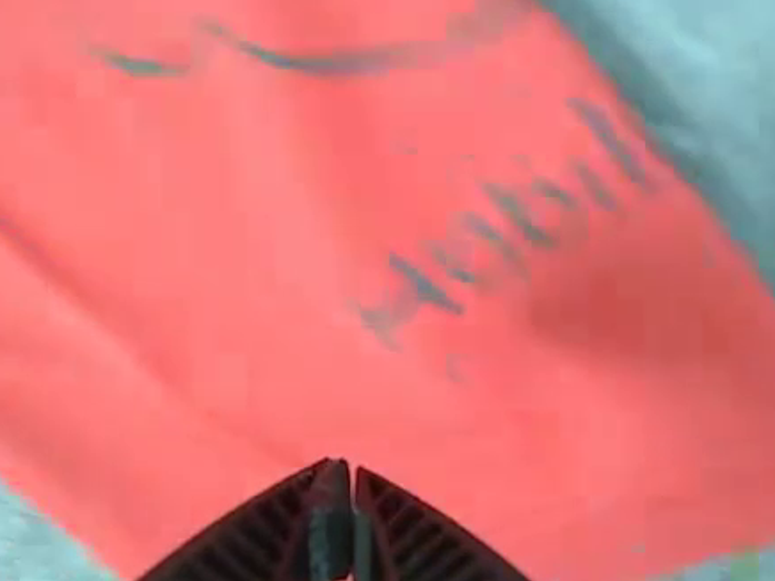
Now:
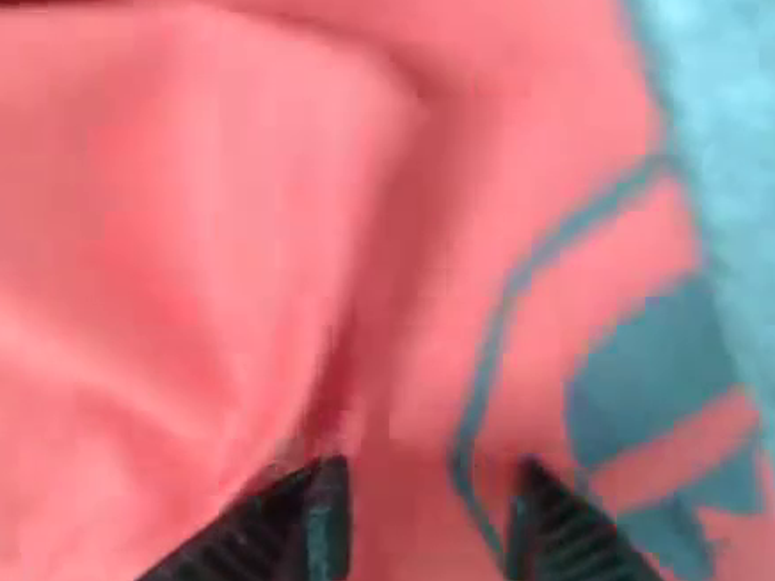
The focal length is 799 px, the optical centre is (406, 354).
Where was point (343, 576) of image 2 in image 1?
on the gripper
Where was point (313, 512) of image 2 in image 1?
on the gripper
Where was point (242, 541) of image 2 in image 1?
on the gripper
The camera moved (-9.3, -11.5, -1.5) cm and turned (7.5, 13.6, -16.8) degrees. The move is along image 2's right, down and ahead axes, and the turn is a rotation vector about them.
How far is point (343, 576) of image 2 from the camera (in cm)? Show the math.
Match in image 1: it moves with the camera, so can't triangulate
Depth ≈ 12.4 cm
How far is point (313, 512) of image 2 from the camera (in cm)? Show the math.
Match in image 1: it moves with the camera, so can't triangulate
Depth ≈ 11.6 cm
